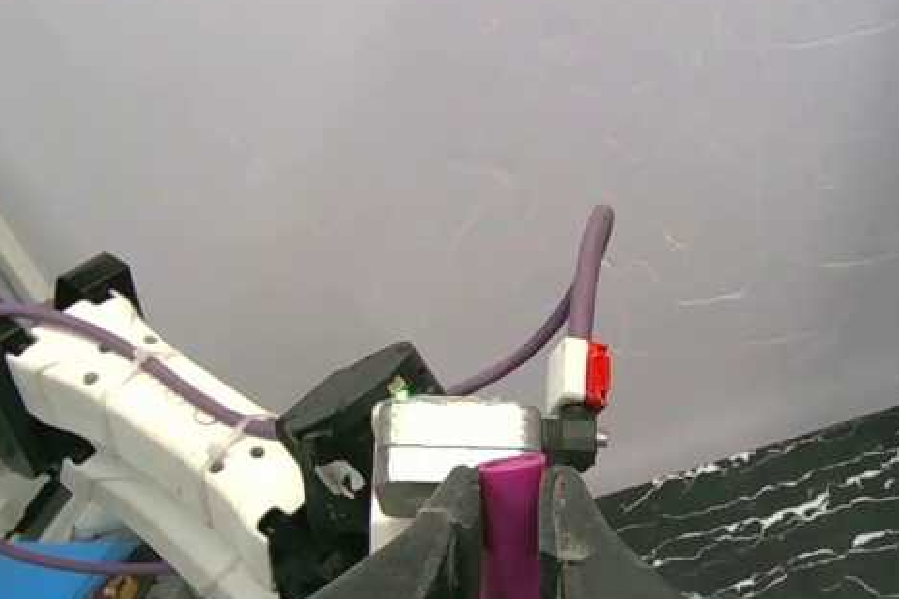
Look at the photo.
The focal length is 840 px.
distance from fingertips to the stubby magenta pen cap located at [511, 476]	1.4 cm
